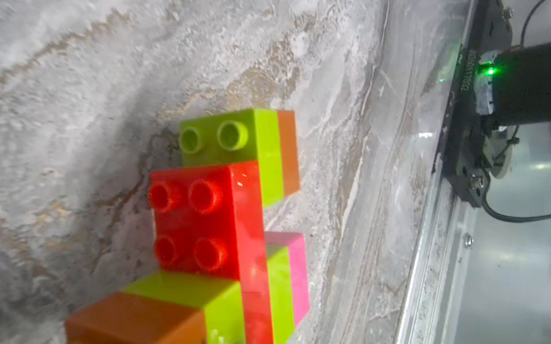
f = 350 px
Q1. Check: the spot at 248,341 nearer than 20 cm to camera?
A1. Yes.

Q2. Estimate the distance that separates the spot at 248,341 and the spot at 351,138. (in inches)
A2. 6.1 in.

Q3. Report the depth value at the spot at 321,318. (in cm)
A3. 21.0 cm.

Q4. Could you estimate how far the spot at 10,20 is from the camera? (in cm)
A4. 9.1 cm.

